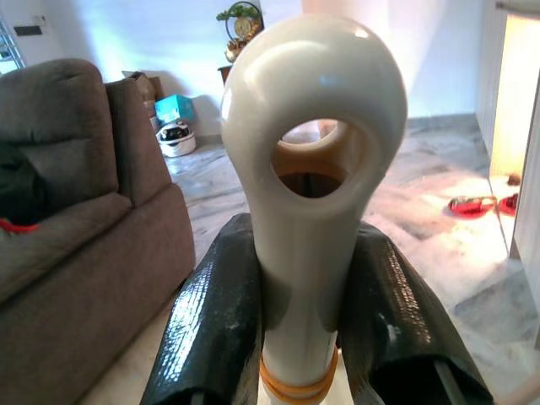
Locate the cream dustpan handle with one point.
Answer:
[311, 126]

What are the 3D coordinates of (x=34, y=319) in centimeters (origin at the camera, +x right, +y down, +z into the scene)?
(-55.4, 28.2, 79.4)

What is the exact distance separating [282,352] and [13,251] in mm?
938

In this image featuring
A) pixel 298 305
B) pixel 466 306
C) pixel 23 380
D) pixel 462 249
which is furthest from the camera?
pixel 462 249

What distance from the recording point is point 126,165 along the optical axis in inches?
38.84

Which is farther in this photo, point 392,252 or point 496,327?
point 496,327

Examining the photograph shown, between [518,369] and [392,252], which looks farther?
[518,369]

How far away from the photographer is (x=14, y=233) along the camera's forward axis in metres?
0.83

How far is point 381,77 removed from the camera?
0.08 metres

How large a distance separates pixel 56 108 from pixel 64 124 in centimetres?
4.3

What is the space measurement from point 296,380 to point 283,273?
43 mm

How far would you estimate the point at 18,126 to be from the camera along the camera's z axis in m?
0.92

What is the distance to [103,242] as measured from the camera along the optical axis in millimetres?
890

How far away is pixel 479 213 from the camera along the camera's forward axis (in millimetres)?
1362

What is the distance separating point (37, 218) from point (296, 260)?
1012mm

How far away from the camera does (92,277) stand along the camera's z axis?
86.7cm

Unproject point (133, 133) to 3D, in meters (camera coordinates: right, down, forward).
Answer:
(-0.402, -0.190, 0.993)

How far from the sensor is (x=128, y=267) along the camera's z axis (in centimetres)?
95.9
